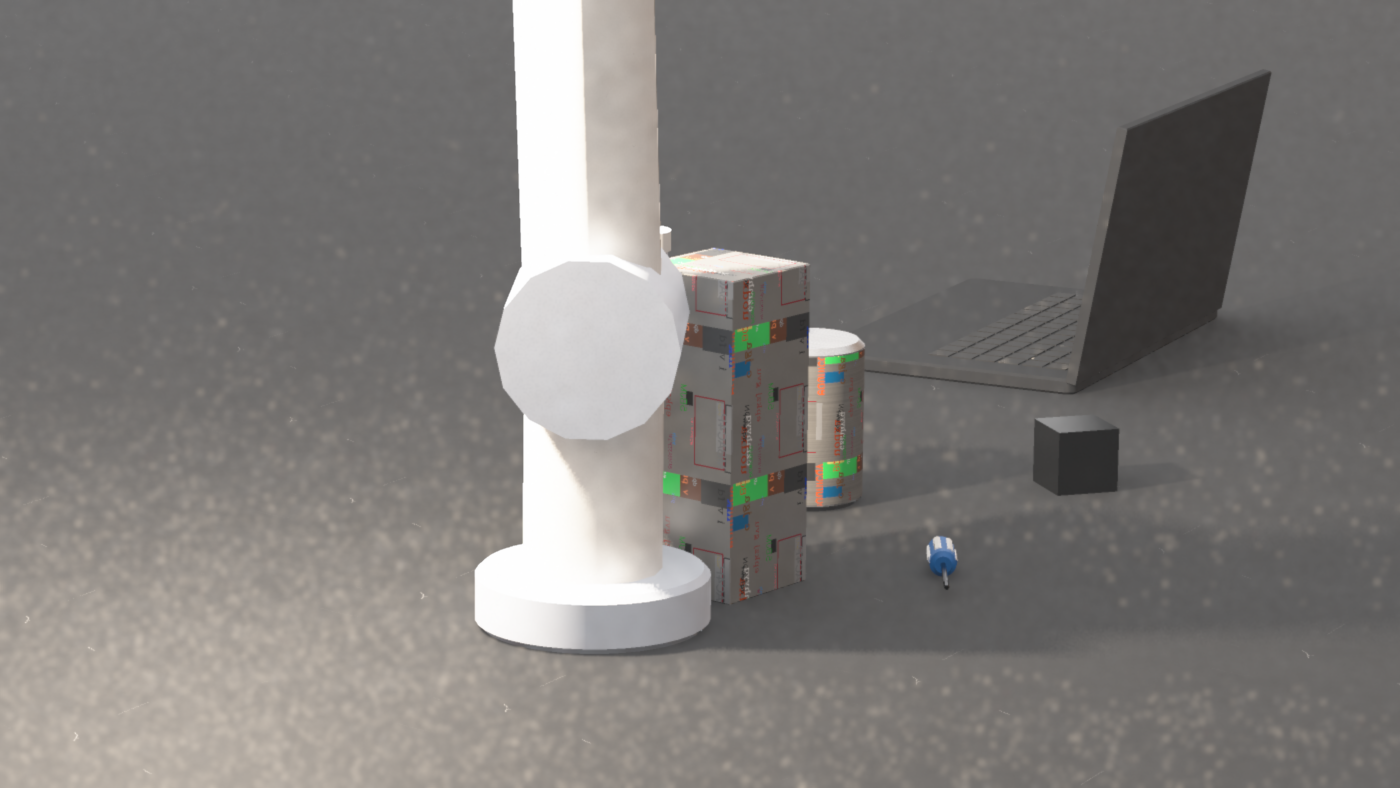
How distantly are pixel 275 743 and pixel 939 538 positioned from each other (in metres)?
0.544

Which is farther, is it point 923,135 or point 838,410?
point 923,135

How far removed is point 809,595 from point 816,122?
5.848 ft

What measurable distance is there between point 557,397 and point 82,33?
2555mm

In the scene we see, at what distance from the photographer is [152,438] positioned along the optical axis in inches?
122.07

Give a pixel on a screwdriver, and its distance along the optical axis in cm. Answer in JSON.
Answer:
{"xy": [942, 558], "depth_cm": 275.3}

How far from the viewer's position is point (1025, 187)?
4.103m

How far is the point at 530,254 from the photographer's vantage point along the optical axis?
8.464 ft

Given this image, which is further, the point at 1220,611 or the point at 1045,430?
the point at 1045,430

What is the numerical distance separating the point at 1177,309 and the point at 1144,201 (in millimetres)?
173

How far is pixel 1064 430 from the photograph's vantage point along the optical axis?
296.2cm

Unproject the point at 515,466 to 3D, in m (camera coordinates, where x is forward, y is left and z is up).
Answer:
(3.031, 0.127, -0.050)

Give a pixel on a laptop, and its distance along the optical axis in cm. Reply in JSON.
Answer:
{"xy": [1131, 269], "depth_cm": 329.8}

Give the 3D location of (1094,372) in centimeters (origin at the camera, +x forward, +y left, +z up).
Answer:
(328.8, -29.4, 1.6)

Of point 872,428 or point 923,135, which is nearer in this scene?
point 872,428

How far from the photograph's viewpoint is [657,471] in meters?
2.616

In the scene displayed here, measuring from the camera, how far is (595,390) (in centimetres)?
255.9

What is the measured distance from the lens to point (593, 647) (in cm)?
258.1

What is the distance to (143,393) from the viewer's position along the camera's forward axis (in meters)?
3.238
